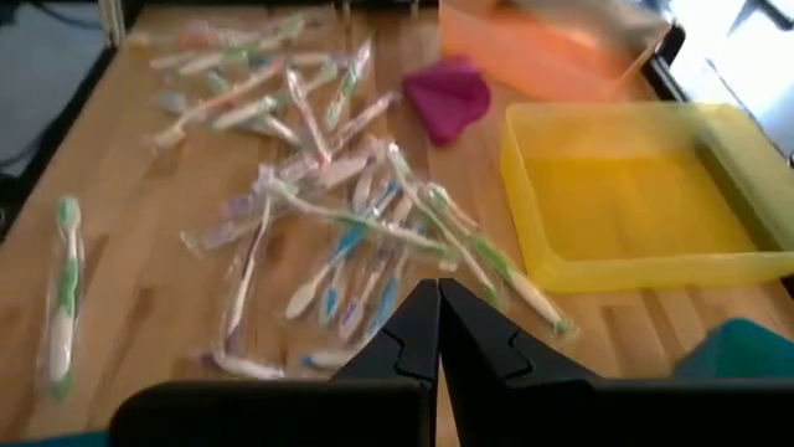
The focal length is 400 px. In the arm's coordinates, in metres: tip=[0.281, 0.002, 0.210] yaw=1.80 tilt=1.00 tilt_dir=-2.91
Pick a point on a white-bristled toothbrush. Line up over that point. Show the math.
White-bristled toothbrush: pixel (356, 306)
Spot straight below the gripper: (418, 431)
Gap right in the image ≈ -0.050 m
Gap up in the image ≈ 0.092 m
Image right, in the arm's axes = (cos(yaw), sin(yaw)) = (cos(1.80), sin(1.80)) = (-0.227, 0.974)
Image up, in the arm's axes = (-sin(yaw), cos(yaw)) = (-0.974, -0.227)
Move = gap right · image right + gap up · image up = -0.050 · (-0.227, 0.974) + 0.092 · (-0.974, -0.227) = (-0.078, -0.070) m
Target = tip + move = (0.281, 0.002) + (-0.078, -0.070) = (0.203, -0.068) m
Length of the move = √((-0.078)² + (-0.070)²) = 0.105 m
Already lined up (within 0.02 m)? 0.105 ≥ 0.02, so no
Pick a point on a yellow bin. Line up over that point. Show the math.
Yellow bin: pixel (649, 185)
Spot straight below the gripper: (418, 431)
Gap right in the image ≈ 0.252 m
Gap up in the image ≈ 0.239 m
Image right, in the arm's axes = (cos(yaw), sin(yaw)) = (cos(1.80), sin(1.80)) = (-0.227, 0.974)
Image up, in the arm's axes = (-sin(yaw), cos(yaw)) = (-0.974, -0.227)
Move = gap right · image right + gap up · image up = 0.252 · (-0.227, 0.974) + 0.239 · (-0.974, -0.227) = (-0.290, 0.191) m
Target = tip + move = (0.281, 0.002) + (-0.290, 0.191) = (-0.009, 0.193) m
Length of the move = √((-0.290)² + 0.191²) = 0.347 m
Already lined up (within 0.02 m)? 0.347 ≥ 0.02, so no
